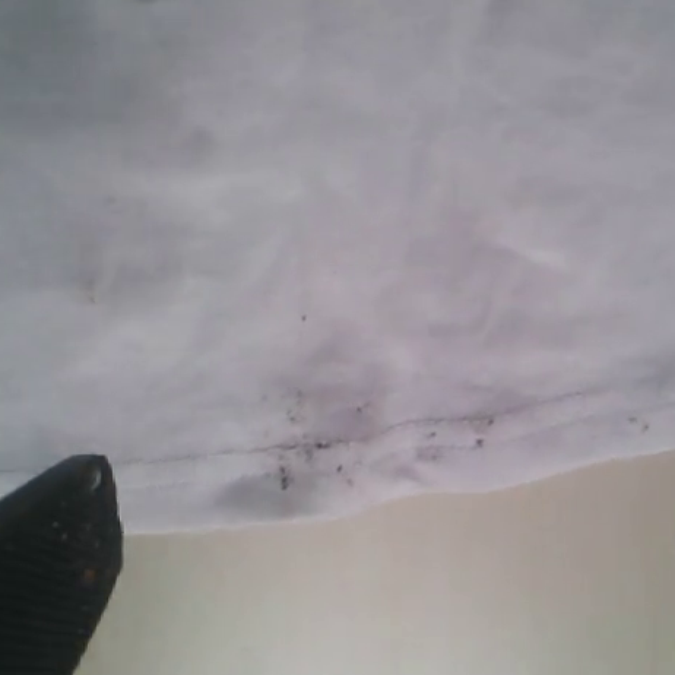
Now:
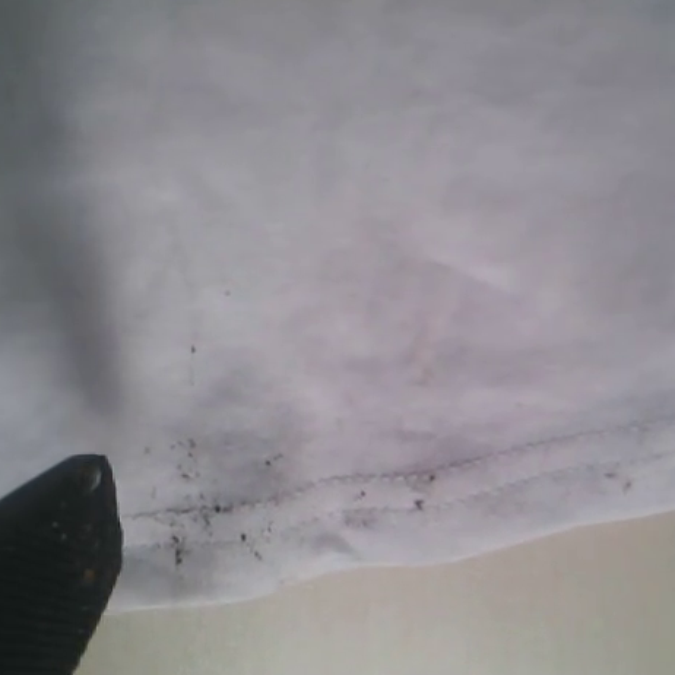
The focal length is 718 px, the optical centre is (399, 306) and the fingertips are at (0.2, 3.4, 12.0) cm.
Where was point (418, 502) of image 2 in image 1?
[479, 441]
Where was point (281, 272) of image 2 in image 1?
[376, 256]
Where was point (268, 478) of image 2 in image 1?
[358, 422]
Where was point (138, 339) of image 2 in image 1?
[259, 310]
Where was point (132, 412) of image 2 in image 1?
[252, 369]
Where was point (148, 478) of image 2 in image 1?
[263, 421]
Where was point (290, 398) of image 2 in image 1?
[378, 358]
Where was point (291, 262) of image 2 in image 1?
[385, 247]
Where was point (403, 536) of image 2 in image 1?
[465, 468]
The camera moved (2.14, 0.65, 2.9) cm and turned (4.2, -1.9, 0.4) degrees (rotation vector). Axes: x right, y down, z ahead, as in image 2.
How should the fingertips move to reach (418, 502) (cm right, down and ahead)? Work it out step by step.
In image 1: (479, 441)
Lens distortion: small
Corrected for the turn = (479, 441) rotated by (-4.2, 1.9, -0.4) degrees = (506, 496)
Parallax in x = 506 − 418 = 88 px
Pixels from centre = 506 − 399 = 107 px
Depth = (focal length × move right − pixels from centre × move ahead) ÷ parallax = (718 × 2.14 − 107 × 2.9) ÷ 88 = (1536.52 − 310.3) ÷ 88 = 1226.22 ÷ 88 = 13.9 cm
Right of the camera = (x − centre x) × depth ÷ focal length = (418 − 399) × 13.9 ÷ 718 = 0.4 cm
Down from the camera = (y − centre y) × depth ÷ focal length = (502 − 306) × 13.9 ÷ 718 = 3.8 cm
From the fingertips = (right, down, depth) − fingertips = (0.4, 3.8, 13.9) − (0.2, 3.4, 12.0) = (0.2, 0.4, 1.9) cm
Between the fingers? no
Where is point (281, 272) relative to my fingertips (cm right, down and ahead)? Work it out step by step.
In image 1: (376, 256)
Lens distortion: small
Corrected for the turn = (376, 256) rotated by (-4.2, 1.9, -0.4) degrees = (400, 309)
Parallax in x = 400 − 281 = 119 px
Pixels from centre = 400 − 399 = 1 px
Depth = (focal length × move right − pixels from centre × move ahead) ÷ parallax = (718 × 2.14 − 1 × 2.9) ÷ 119 = (1536.52 − 2.9) ÷ 119 = 1533.62 ÷ 119 = 12.9 cm
Right of the camera = (x − centre x) × depth ÷ focal length = (281 − 399) × 12.9 ÷ 718 = -2.1 cm
Down from the camera = (y − centre y) × depth ÷ focal length = (272 − 306) × 12.9 ÷ 718 = -0.6 cm
From the fingertips = (right, down, depth) − fingertips = (-2.1, -0.6, 12.9) − (0.2, 3.4, 12.0) = (-2.3, -4.0, 0.9) cm
Between the fingers? no
